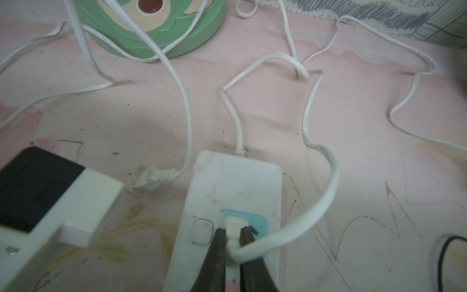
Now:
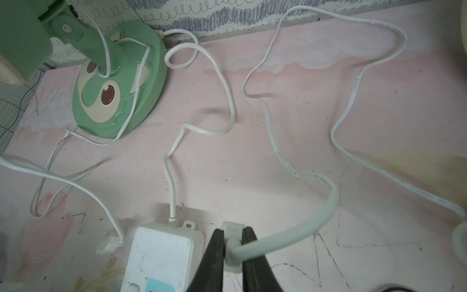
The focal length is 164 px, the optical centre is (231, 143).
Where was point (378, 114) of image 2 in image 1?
[419, 107]
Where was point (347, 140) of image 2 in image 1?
[401, 120]
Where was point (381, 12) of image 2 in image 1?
[409, 40]
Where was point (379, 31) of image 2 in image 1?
[409, 51]
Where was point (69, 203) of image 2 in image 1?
[47, 125]
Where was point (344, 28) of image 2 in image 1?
[385, 41]
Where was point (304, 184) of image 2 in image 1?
[373, 149]
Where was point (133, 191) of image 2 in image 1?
[173, 126]
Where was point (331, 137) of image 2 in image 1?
[390, 115]
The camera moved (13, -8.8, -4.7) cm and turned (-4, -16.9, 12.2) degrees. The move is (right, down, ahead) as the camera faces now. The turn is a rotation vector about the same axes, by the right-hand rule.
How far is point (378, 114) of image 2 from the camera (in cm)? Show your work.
Match in image 1: (419, 107)
Lens distortion: small
With the camera's turn undone = (419, 107) rotated by (4, 16.9, -12.2) degrees = (583, -3)
Disparity in x = 583 - 378 = 205 px
Pixels from centre = 583 - 231 = 352 px
Depth = (focal length · move right - pixels from centre · move ahead) / disparity = (164 · 13 - 352 · (-4.7)) / 205 = (2132 - (-1654.4)) / 205 = 3786.4 / 205 = 18.5 cm
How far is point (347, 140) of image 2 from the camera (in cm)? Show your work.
Match in image 1: (401, 120)
Lens distortion: small
With the camera's turn undone = (401, 120) rotated by (4, 16.9, -12.2) degrees = (542, 30)
Disparity in x = 542 - 347 = 195 px
Pixels from centre = 542 - 231 = 311 px
Depth = (focal length · move right - pixels from centre · move ahead) / disparity = (164 · 13 - 311 · (-4.7)) / 195 = (2132 - (-1461.7)) / 195 = 3593.7 / 195 = 18.4 cm
